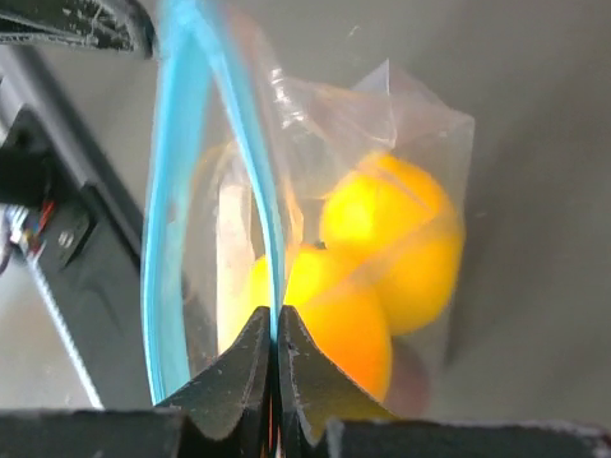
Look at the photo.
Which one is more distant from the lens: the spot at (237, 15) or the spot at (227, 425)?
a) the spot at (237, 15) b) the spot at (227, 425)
a) the spot at (237, 15)
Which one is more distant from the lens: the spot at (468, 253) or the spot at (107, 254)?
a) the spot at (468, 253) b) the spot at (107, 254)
b) the spot at (107, 254)
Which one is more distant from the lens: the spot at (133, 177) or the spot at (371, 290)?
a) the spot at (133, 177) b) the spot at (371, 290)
a) the spot at (133, 177)
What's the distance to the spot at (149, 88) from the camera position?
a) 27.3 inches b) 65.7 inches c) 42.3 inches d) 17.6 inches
d) 17.6 inches
